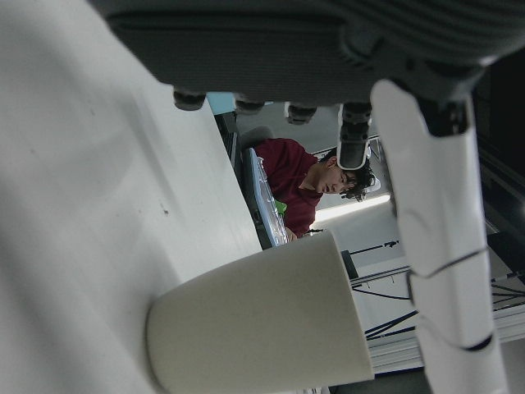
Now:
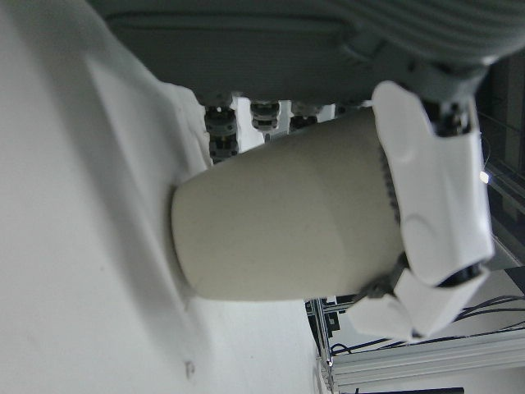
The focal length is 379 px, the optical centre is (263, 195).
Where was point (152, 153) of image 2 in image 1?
[117, 274]
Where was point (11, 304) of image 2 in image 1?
out of view
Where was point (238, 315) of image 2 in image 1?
hidden
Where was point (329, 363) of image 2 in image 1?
hidden
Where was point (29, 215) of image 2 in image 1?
out of view
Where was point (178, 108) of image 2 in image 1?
[138, 210]
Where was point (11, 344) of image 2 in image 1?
out of view
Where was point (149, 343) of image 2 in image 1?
out of view
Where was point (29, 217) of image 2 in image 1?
out of view
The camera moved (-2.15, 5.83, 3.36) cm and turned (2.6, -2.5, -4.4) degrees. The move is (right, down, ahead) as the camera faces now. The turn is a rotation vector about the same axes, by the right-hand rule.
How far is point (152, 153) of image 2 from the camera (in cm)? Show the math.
Match in image 1: (117, 274)
Lens distortion: small
Without the rotation = (117, 274) rotated by (-2.6, 2.5, 4.4) degrees = (128, 280)
Parallax in y = 280 - 153 = 127 px
Pixels from centre = 280 - 195 = 85 px
Depth = (focal length * move down - pixels from centre * move ahead) / parallax = (379 * 5.83 - 85 * 3.36) / 127 = (2209.57 - 285.6) / 127 = 1923.97 / 127 = 15.1 cm
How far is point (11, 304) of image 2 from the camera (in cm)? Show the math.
Match in image 1: out of view, so can't triangulate
Depth by eye ≈ 7.2 cm
